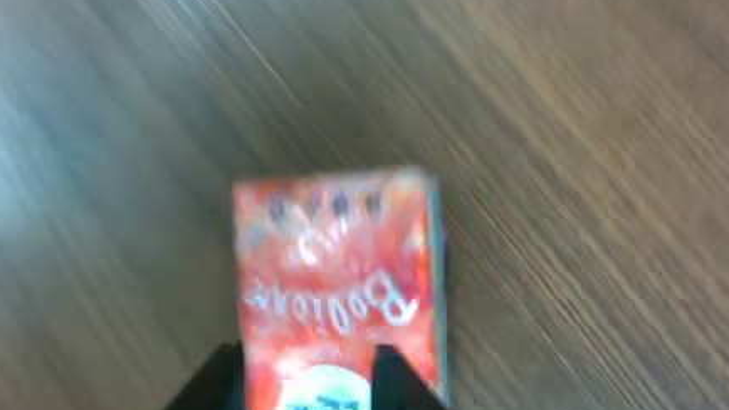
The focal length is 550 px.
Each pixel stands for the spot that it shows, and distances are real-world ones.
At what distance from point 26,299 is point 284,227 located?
10.3cm

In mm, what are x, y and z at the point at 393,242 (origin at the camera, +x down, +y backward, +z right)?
(9, -129, 6)

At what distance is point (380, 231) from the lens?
5.08 inches

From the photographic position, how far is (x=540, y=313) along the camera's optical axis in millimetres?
162

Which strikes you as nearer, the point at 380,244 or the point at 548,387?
the point at 380,244

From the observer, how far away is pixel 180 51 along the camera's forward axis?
16.6cm

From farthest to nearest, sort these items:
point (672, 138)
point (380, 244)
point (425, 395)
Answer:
1. point (672, 138)
2. point (380, 244)
3. point (425, 395)

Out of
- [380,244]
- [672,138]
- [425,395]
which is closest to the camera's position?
[425,395]

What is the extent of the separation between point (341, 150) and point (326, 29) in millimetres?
38

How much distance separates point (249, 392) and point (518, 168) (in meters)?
0.096

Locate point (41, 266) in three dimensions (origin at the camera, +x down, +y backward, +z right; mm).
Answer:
(20, -170, -106)

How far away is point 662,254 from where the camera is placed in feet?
0.527

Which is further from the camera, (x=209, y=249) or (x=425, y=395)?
(x=209, y=249)

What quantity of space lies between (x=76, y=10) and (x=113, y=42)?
1.8 cm

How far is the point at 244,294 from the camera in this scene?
0.133m

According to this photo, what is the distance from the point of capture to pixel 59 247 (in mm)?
169

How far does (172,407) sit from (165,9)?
5.41 inches

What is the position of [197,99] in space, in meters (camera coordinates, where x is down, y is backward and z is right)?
(-0.033, -0.166, -0.053)

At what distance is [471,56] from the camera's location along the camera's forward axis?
16.2 centimetres

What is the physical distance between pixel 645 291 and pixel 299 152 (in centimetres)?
10.5

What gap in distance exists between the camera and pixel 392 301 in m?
0.128

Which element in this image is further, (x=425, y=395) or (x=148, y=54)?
(x=148, y=54)

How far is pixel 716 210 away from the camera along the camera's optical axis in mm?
160
